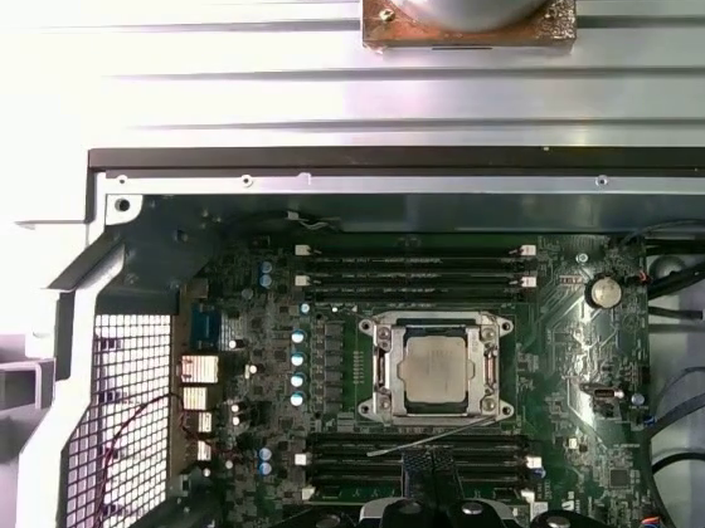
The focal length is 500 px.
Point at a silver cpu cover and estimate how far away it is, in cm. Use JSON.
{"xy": [437, 379], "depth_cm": 32.7}
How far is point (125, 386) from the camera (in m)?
0.254
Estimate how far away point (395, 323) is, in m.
0.336
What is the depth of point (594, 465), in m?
0.329
